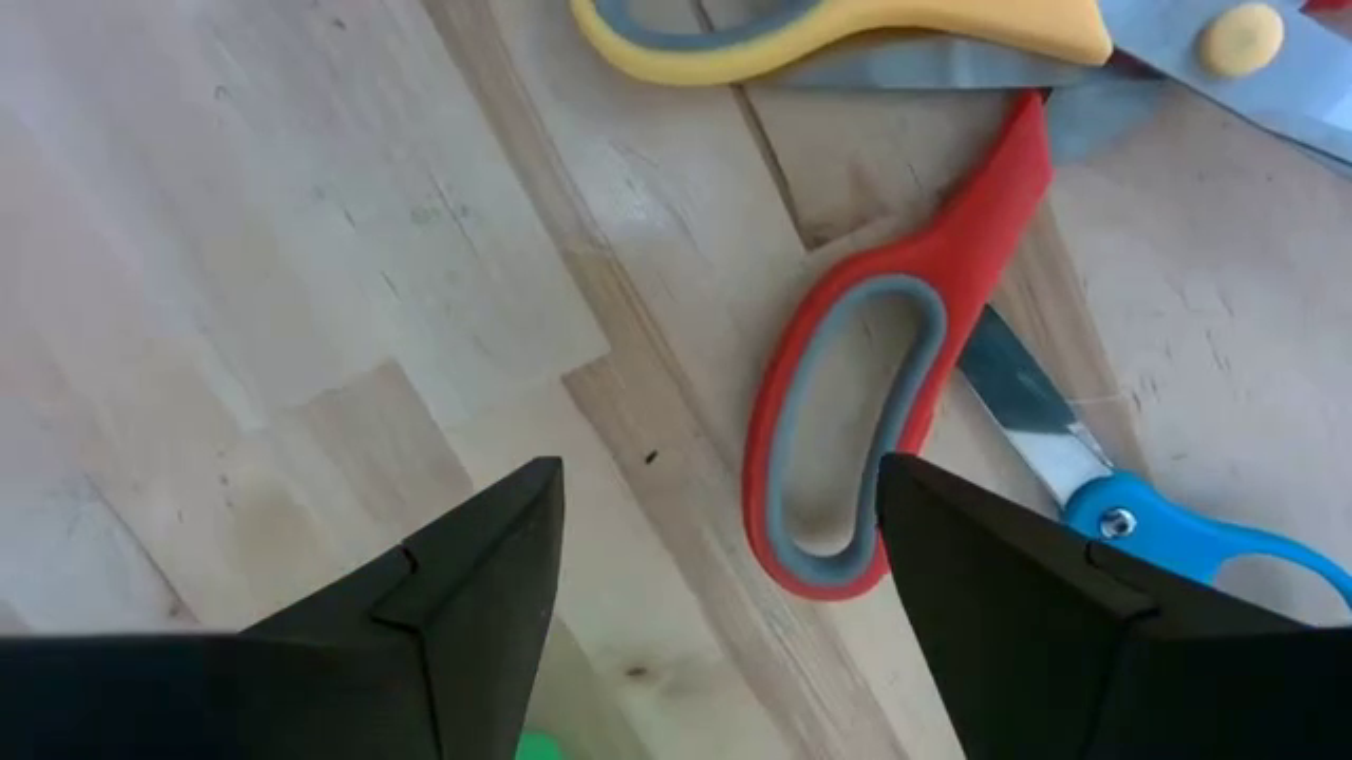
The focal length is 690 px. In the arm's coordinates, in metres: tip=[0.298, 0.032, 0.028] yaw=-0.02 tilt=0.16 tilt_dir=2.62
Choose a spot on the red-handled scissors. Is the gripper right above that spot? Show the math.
Red-handled scissors: at (888, 402)
Going straight down, the gripper lands at: (743, 431)
Error right in the picture ~ 0.028 m
Error up in the picture ~ 0.007 m
Picture right, in the arm's axes = (cos(yaw), sin(yaw)) = (cos(-0.02), sin(-0.02)) = (1.000, -0.020)
Picture up, in the arm's axes = (-sin(yaw), cos(yaw)) = (0.020, 1.000)
Move = error right * picture right + error up * picture up = 0.028 * (1.000, -0.020) + 0.007 * (0.020, 1.000) = (0.028, 0.006) m
Goal = tip + move = (0.298, 0.032) + (0.028, 0.006) = (0.326, 0.038) m
Distance to move = sqrt(0.028**2 + 0.006**2) = 0.029 m
Lined up (within 0.02 m)? 0.029 >= 0.02, so no
